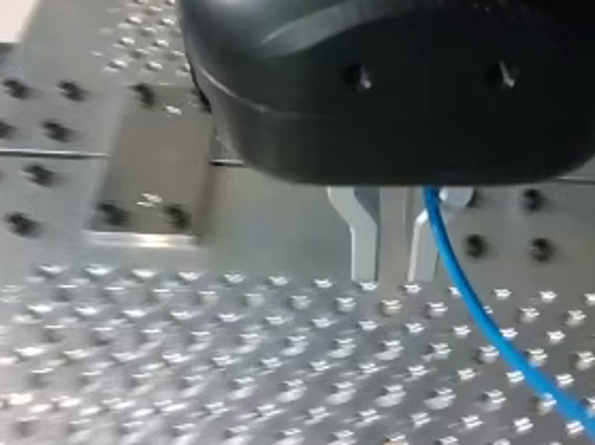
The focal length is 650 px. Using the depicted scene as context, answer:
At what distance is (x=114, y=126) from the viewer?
1.145 ft

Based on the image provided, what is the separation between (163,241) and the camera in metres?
0.304

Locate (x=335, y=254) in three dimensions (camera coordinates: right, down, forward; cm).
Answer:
(1.8, 1.5, 29.8)

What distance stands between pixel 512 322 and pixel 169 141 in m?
0.190

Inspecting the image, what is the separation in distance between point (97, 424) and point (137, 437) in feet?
0.056

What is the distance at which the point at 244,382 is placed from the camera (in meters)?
0.263

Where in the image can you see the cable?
(525, 367)

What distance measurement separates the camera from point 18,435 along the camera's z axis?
254mm

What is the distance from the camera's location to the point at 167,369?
26.7 cm

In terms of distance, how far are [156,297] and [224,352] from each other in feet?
0.136

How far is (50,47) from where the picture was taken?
389mm

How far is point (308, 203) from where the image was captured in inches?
12.44

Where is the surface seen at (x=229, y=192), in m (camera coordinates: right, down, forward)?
(-0.033, -0.015, 0.322)

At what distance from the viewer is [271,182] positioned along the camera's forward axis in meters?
0.325

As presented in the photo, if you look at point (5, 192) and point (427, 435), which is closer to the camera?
point (427, 435)

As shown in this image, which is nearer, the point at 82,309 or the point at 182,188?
the point at 82,309

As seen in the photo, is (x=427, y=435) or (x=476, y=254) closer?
(x=427, y=435)

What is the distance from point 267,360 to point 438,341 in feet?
0.236
